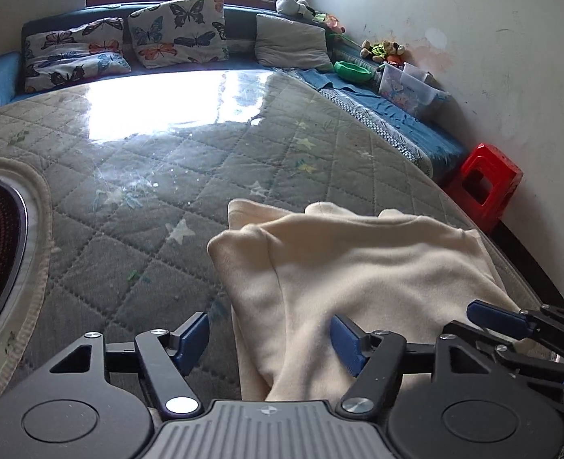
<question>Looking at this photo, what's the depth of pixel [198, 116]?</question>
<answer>around 37.2 centimeters</answer>
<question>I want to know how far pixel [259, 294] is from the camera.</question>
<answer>around 17.1 centimeters</answer>
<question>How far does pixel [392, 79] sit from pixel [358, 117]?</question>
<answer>around 60.0 centimeters</answer>
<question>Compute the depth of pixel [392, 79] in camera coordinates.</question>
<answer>around 181.2 centimeters</answer>
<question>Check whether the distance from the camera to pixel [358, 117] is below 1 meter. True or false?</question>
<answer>false</answer>
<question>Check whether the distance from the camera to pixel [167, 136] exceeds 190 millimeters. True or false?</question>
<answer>true</answer>
